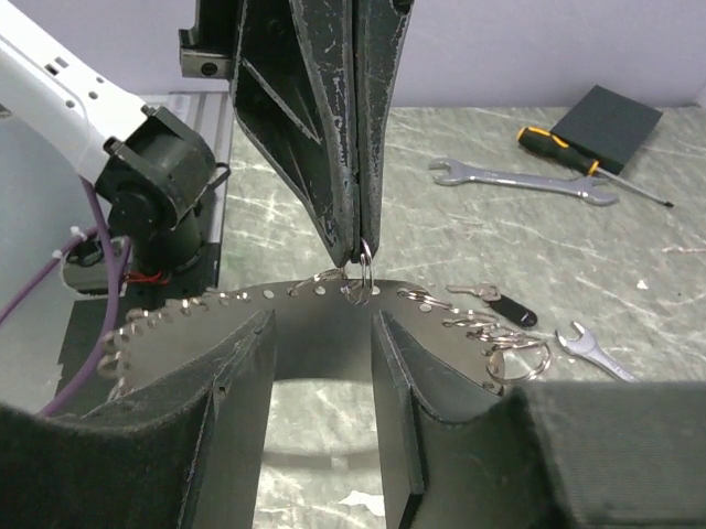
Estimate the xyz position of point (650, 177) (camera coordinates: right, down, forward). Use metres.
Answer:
(0.379, -0.111, 0.614)

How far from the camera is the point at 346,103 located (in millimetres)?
141

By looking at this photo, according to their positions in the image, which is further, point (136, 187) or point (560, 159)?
point (560, 159)

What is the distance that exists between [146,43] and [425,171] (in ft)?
1.28

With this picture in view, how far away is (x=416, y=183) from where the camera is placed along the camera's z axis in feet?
1.89

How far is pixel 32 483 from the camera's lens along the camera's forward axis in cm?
3.7

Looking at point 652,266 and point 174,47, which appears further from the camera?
point 174,47

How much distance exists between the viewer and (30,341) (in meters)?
0.41

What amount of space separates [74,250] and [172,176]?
0.595ft

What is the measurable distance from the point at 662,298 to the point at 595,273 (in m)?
0.07

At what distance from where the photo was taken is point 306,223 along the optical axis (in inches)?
20.57

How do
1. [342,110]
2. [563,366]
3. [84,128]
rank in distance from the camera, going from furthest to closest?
[563,366]
[84,128]
[342,110]

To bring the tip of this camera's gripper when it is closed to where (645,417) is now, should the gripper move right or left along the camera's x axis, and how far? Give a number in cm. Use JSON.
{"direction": "right", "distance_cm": 2.9}

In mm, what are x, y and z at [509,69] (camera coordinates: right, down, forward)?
(221, -276, 679)

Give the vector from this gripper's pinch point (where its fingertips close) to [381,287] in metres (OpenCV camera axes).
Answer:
(0.019, -0.010, 0.018)

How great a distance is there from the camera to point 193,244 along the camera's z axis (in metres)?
0.45

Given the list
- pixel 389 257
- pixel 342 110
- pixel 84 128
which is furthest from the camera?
pixel 389 257

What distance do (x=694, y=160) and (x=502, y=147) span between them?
26.2 cm

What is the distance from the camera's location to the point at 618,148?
1.989 feet

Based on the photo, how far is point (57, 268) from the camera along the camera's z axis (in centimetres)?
45.7

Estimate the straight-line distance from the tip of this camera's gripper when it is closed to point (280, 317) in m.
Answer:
0.02

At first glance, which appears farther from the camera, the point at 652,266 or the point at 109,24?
the point at 109,24

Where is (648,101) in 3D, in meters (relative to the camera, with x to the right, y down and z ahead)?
(0.461, -0.255, 0.751)

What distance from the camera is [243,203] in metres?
0.54

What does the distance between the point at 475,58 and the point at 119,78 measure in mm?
486

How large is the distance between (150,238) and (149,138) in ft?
0.27

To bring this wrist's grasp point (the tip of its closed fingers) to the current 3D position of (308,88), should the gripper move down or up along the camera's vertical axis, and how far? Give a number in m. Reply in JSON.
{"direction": "up", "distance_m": 0.077}
